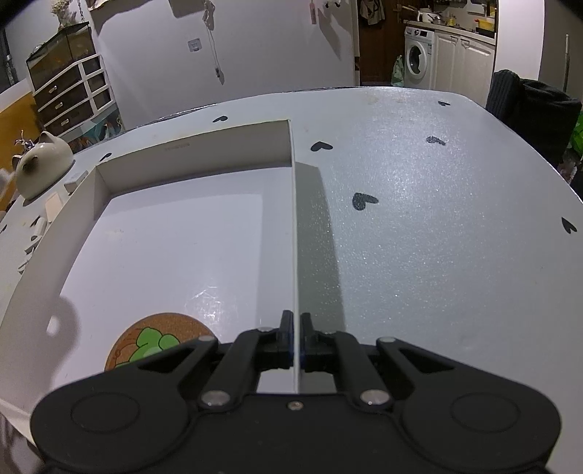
Which is further off, the round cork coaster located at (159,342) or the grey table located at (437,256)? Tell me briefly.
=> the grey table
Who is nearer to the camera, the surface at (212,404) or the surface at (77,249)? Tell me briefly.
=> The surface at (212,404) is closest.
how far away is the surface at (400,230) from the camera in this shot
Tell me briefly.
=> I'd estimate 21.1 centimeters.
Of the two, the surface at (270,34) and the surface at (466,240), which is closest to the camera? Tell me briefly.
=> The surface at (466,240).
Could you estimate how far the surface at (184,156) is from the camera? Tell me briefly.
=> About 28.2 centimeters.
